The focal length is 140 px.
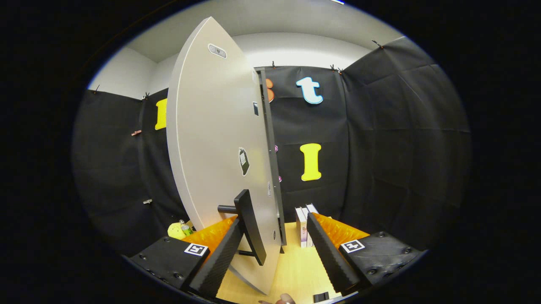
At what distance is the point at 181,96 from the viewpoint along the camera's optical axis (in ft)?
0.308

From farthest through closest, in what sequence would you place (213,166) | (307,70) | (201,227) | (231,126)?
(307,70)
(231,126)
(213,166)
(201,227)

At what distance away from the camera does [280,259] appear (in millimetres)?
498

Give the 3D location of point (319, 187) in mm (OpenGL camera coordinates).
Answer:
(321, -242, -911)

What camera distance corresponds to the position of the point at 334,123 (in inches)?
33.14

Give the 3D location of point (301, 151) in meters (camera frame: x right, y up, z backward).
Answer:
(0.180, 0.046, -0.871)

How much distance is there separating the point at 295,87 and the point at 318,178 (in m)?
0.727

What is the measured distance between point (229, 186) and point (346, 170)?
35.78 inches

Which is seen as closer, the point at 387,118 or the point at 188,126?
the point at 188,126

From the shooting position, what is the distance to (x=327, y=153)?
34.22 inches

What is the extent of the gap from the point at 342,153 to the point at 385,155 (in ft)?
1.073

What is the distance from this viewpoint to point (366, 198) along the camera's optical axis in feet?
2.291

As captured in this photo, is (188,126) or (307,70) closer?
(188,126)

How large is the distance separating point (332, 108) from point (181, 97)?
93.3 centimetres

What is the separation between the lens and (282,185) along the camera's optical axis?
35.85 inches

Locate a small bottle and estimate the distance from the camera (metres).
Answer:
(187,229), 0.566 metres

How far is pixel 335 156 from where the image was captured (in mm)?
869

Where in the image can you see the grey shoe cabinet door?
(216, 139)

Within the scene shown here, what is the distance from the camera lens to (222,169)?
162mm
